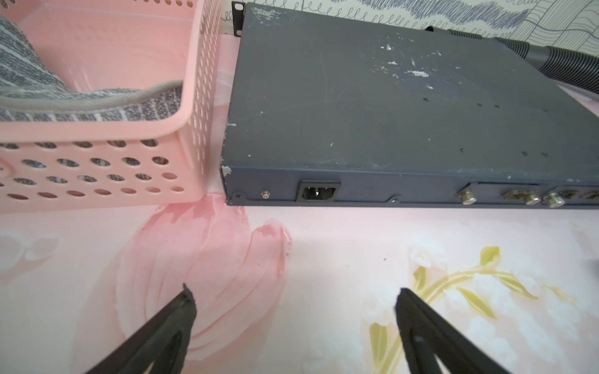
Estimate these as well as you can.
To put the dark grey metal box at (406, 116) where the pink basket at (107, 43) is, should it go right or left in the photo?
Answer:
left
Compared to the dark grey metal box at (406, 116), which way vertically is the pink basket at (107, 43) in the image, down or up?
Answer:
up
